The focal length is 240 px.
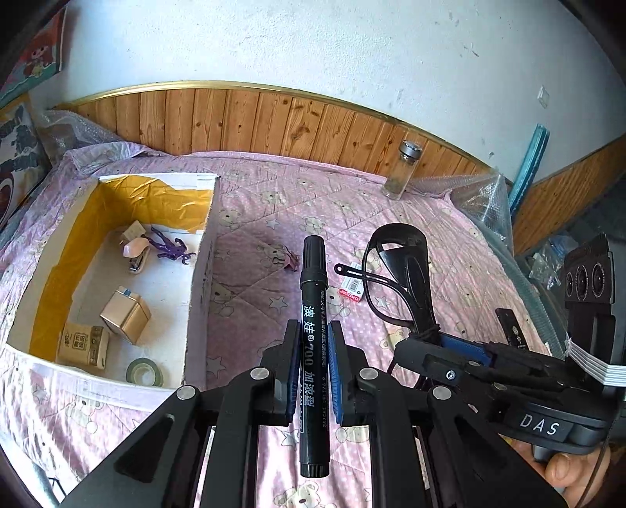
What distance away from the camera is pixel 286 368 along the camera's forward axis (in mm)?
82

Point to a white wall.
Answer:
(313, 43)

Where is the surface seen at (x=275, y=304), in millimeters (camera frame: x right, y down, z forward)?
(-54, 56, 339)

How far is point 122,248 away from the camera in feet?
1.043

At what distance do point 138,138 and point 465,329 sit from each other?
0.984 metres

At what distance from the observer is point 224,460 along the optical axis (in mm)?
41

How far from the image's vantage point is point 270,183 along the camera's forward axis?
0.575 meters

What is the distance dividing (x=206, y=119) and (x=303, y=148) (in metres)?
0.303

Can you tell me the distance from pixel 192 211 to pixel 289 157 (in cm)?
41.6

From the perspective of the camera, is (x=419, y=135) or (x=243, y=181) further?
(x=419, y=135)

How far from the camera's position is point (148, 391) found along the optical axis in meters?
0.123

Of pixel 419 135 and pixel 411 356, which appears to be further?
pixel 419 135

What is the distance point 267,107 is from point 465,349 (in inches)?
26.87

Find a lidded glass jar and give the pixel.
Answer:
[402, 170]

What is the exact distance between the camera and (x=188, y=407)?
0.058m

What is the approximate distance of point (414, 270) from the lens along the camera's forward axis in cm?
14.4

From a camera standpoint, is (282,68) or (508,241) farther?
(508,241)

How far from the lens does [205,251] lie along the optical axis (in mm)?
241

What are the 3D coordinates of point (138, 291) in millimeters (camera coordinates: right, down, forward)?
(-256, 39, 283)
